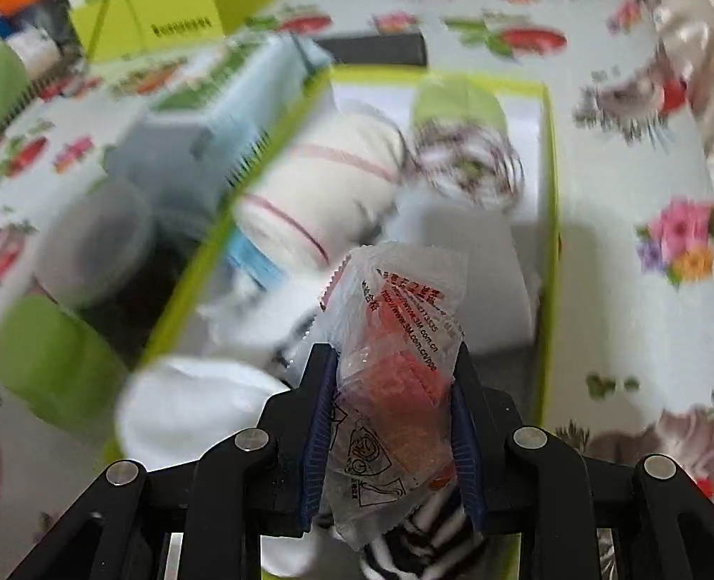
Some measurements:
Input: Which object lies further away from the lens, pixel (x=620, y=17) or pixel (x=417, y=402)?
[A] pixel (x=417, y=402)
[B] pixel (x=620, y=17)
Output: B
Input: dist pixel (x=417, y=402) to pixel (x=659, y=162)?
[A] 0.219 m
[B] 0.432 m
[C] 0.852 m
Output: A
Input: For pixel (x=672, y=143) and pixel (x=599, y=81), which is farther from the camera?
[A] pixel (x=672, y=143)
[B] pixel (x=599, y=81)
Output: B
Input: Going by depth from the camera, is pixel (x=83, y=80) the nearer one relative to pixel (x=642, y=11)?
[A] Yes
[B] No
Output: B
